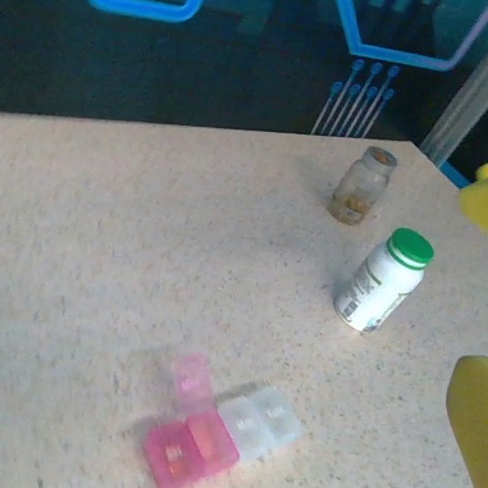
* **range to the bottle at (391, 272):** 0.449 m.
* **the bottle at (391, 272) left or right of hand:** Right.
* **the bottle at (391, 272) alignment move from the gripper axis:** Right by 0.172 m and down by 0.191 m.
